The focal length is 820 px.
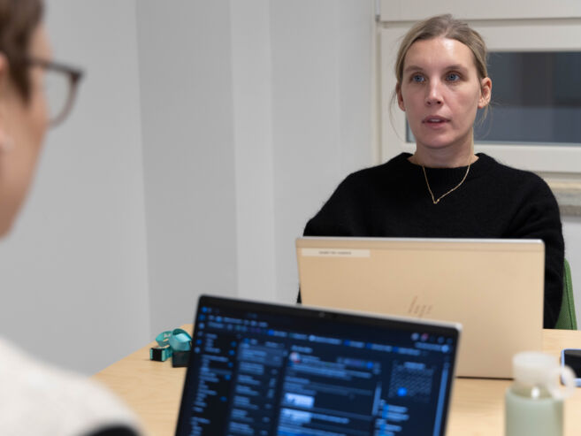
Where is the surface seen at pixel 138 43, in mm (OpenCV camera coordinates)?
(-564, -645, 3035)

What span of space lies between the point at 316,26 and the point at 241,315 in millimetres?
2108

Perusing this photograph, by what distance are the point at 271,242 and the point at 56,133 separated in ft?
3.10

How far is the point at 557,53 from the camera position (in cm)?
310

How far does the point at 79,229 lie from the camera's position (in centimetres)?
280

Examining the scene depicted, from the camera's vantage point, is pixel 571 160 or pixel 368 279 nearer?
pixel 368 279

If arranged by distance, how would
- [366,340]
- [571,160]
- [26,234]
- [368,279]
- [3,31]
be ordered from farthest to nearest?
[571,160], [26,234], [368,279], [366,340], [3,31]

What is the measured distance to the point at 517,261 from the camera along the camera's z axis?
1.33 meters

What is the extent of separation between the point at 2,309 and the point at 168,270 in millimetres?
800

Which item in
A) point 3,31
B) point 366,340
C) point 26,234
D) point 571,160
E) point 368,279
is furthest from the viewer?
point 571,160

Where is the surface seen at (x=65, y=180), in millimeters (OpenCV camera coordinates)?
(-745, -123, 2711)

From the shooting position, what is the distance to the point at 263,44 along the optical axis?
3.05 m

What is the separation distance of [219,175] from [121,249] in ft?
1.51

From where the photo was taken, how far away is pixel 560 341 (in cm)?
175

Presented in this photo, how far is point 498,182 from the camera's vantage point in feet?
6.82

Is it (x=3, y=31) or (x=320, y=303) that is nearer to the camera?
(x=3, y=31)

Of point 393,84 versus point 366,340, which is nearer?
point 366,340

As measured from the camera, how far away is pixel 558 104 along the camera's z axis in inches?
125

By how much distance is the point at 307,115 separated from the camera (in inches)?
121

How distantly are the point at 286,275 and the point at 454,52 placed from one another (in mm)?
1384

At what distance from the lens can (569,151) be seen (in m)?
3.07

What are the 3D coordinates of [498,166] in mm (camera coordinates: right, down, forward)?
(533, -132, 2116)

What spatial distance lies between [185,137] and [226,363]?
6.73 feet
